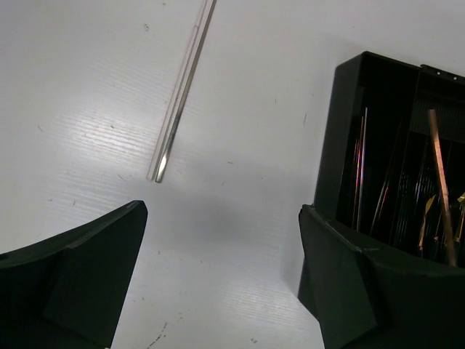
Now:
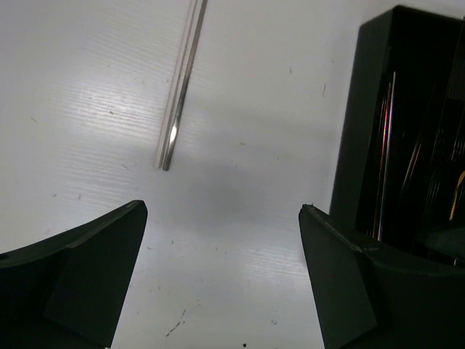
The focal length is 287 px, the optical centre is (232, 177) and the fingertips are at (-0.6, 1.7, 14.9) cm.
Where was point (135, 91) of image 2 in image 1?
[136, 109]
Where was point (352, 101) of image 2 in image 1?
[329, 132]
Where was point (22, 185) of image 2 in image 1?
[21, 188]
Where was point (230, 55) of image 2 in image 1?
[223, 84]
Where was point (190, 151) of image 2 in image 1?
[182, 167]
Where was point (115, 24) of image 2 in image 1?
[121, 50]
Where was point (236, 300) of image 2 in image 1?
[217, 315]
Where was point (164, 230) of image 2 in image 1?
[151, 242]
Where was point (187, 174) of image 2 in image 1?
[178, 188]
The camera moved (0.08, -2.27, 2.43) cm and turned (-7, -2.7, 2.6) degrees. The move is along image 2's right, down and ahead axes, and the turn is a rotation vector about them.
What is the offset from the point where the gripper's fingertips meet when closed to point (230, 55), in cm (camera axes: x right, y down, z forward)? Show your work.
In image 1: (223, 84)
Lens distortion: small
Corrected for the turn = (223, 84) rotated by (7, 2.7, -2.6) degrees = (231, 44)
Shift in y = 44 - 55 = -11 px
Pixels from centre = 44 - 177 = -133 px
Depth = (focal length × move down - pixels from centre × move ahead) / shift = (287 × (-2.27) - (-133) × 2.43) / (-11) = (-651.49 - (-323.19)) / (-11) = -328.3 / (-11) = 29.8 cm
Right of the camera = (x - centre x) × depth / focal length = (230 - 232) × 29.8 / 287 = -0.2 cm
Down from the camera = (y - centre y) × depth / focal length = (55 - 177) × 29.8 / 287 = -12.7 cm
From the fingertips = (right, down, depth) - fingertips = (-0.2, -12.7, 29.8) - (-0.6, 1.7, 14.9) = (0.4, -14.4, 14.9) cm
Between the fingers? no
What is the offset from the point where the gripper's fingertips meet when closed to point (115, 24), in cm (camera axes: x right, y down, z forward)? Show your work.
In image 1: (121, 50)
Lens distortion: small, but the shift is too small to rely on once the turn is undone
Depth by eye ≈ 27.0 cm
Right of the camera ≈ -11.2 cm
Down from the camera ≈ -14.6 cm
From the fingertips = (right, down, depth) - fingertips = (-11.2, -14.6, 27.0) - (-0.6, 1.7, 14.9) = (-10.6, -16.3, 12.1) cm
Between the fingers? no
